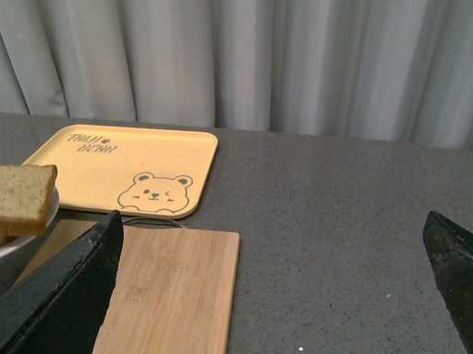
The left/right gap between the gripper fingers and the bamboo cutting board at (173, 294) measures 0.073 metres left.
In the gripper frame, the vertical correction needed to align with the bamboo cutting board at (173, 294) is 0.260 metres down.
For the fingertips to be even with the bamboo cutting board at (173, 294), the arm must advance 0.169 metres.
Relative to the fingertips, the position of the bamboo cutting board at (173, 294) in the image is lower.
